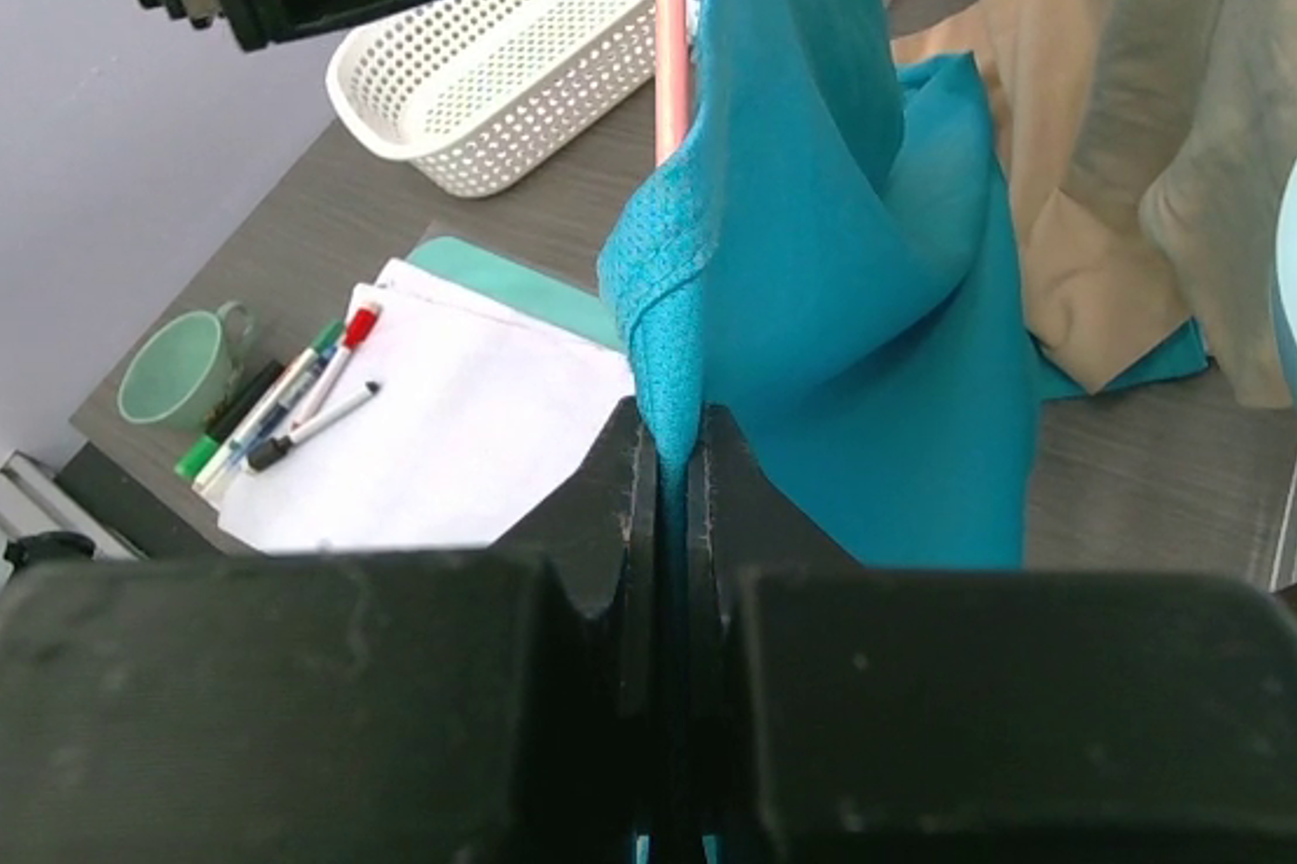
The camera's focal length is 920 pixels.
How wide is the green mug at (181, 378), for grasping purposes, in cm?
I'd estimate 11 centimetres.

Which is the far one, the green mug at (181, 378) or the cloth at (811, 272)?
The green mug, I'd say.

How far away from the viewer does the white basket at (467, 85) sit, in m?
Approximately 0.85 metres.

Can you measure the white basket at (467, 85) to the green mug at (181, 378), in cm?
Roughly 35 centimetres in a straight line.

